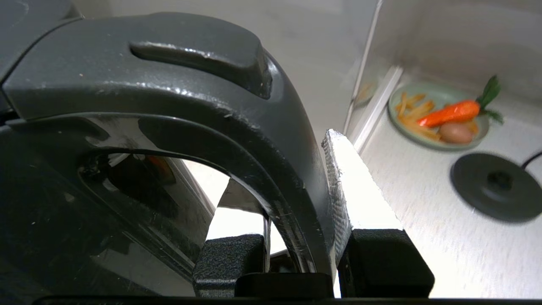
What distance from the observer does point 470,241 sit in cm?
41.1

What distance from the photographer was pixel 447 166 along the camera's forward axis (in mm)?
504

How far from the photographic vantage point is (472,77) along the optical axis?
563mm

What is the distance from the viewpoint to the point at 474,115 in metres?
0.543

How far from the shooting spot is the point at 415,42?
1.869ft

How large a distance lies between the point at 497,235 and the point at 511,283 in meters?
0.072

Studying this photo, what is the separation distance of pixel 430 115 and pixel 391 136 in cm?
9.0

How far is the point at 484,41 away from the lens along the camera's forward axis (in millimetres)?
514

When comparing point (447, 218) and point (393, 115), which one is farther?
point (393, 115)

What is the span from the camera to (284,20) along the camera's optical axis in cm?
24.9

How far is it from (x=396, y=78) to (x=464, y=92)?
14.4cm

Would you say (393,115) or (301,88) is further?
(393,115)

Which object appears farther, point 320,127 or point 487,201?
point 487,201

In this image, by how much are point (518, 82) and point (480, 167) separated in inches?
8.06

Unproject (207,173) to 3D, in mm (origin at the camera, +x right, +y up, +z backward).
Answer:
(-118, -30, -498)

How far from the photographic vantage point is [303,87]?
0.958 ft

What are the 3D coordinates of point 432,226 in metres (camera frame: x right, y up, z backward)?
(0.252, -0.109, -0.429)
